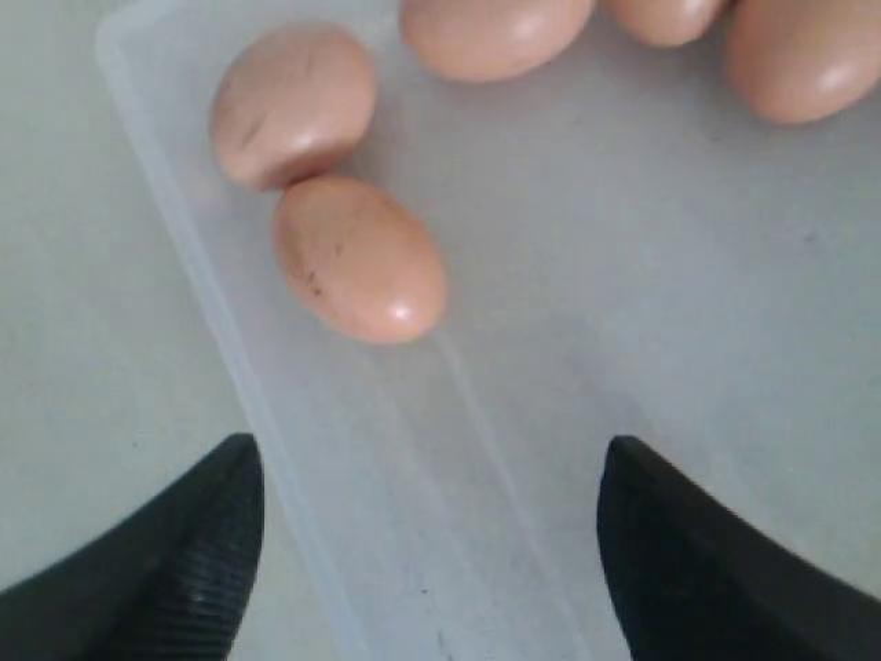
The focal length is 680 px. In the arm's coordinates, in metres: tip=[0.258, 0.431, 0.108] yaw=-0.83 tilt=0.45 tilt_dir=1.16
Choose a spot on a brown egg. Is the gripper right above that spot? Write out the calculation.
Brown egg: at (295, 102)
Going straight down, the gripper lands at: (490, 417)
Error right in the picture ≈ -0.054 m
Error up in the picture ≈ 0.091 m
Picture right, in the arm's axes = (cos(yaw), sin(yaw)) = (cos(-0.83), sin(-0.83)) = (0.675, -0.738)
Picture up, in the arm's axes = (-sin(yaw), cos(yaw)) = (0.738, 0.675)
Move = error right · picture right + error up · picture up = -0.054 · (0.675, -0.738) + 0.091 · (0.738, 0.675) = (0.031, 0.101) m
Goal = tip + move = (0.258, 0.431) + (0.031, 0.101) = (0.289, 0.532) m
Length of the move = √(0.031² + 0.101²) = 0.106 m
Lined up (within 0.02 m)? 0.106 ≥ 0.02, so no
